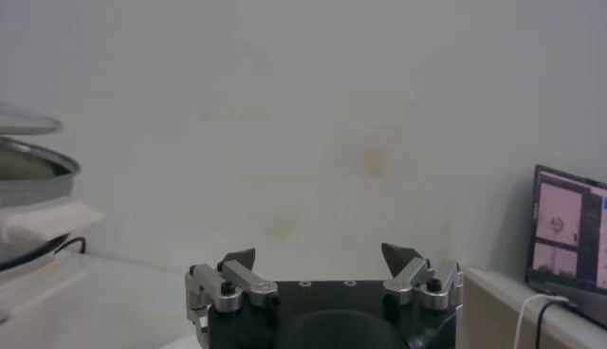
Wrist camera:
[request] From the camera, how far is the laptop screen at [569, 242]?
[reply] 66.3 cm.
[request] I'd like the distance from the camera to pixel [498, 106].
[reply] 68.1 cm.
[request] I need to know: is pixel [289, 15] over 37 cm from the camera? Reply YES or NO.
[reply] YES.
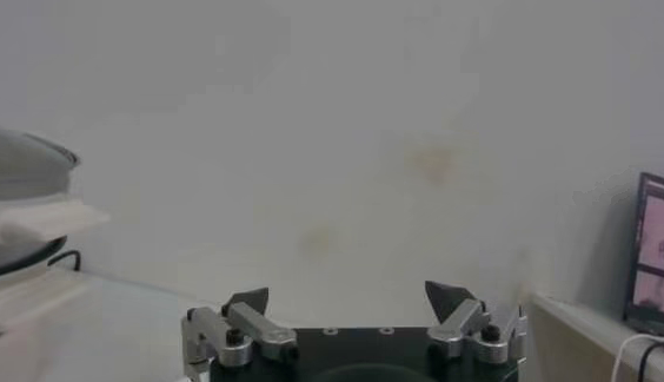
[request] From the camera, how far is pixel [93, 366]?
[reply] 41.2 cm.
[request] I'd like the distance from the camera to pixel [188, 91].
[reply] 62.3 cm.
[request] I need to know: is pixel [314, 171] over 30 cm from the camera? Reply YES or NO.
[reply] YES.
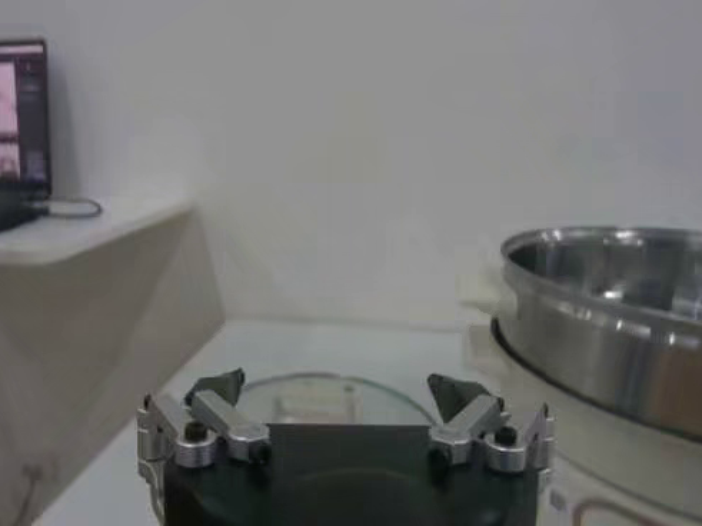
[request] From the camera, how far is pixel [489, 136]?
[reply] 71.7 cm.
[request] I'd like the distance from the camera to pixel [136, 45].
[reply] 75.3 cm.
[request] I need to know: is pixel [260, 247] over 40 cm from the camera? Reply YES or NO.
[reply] YES.
